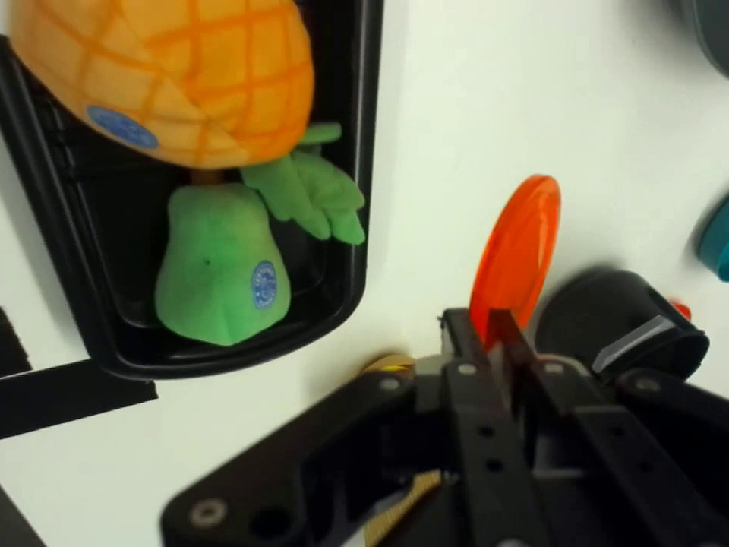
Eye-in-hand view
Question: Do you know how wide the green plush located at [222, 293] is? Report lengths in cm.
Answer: Roughly 5.5 cm

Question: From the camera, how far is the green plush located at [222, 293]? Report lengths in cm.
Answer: Roughly 24.8 cm

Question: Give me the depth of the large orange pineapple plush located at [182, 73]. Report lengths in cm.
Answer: Roughly 15.8 cm

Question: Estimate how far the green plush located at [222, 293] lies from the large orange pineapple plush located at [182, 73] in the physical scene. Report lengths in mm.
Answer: Roughly 112 mm

